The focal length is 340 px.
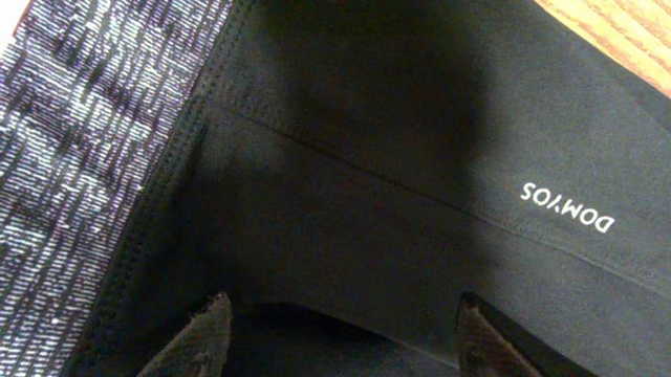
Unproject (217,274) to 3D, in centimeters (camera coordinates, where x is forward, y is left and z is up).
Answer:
(10.8, 3.9, -2.7)

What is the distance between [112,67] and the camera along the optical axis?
106mm

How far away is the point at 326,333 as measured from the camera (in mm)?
114

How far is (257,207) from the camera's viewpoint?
0.110 m

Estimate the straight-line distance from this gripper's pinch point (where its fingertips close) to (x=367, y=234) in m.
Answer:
0.031

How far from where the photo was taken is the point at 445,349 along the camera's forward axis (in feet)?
0.405

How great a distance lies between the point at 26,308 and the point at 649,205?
0.792 ft

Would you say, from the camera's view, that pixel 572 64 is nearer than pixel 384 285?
No

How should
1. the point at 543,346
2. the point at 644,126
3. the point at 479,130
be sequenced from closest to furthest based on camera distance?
the point at 543,346 → the point at 479,130 → the point at 644,126

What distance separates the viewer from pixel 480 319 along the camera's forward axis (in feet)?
0.255

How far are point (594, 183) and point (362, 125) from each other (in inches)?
4.08

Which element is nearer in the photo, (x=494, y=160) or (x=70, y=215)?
(x=70, y=215)

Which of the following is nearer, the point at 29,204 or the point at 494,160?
the point at 29,204

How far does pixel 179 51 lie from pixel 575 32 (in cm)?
15.7

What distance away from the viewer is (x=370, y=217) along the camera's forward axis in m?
0.118

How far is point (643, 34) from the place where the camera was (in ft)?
0.489

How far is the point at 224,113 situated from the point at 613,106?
0.531 ft

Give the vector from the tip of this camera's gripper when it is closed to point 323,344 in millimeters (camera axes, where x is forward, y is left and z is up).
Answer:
(19, 4, -19)

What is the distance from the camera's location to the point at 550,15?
0.140m

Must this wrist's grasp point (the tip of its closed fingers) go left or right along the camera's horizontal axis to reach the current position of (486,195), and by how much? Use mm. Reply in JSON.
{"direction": "right", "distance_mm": 57}

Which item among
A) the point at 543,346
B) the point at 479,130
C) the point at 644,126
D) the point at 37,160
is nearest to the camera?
the point at 543,346

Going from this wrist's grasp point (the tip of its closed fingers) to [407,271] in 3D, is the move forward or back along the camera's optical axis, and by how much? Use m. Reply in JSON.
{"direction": "forward", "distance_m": 0.026}

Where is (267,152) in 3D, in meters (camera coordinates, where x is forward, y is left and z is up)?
(0.111, 0.023, 0.012)

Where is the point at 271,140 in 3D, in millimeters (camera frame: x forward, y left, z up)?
(111, 22, 16)

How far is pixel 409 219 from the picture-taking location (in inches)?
4.76

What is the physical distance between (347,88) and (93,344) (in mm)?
119

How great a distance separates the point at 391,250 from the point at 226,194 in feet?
0.193
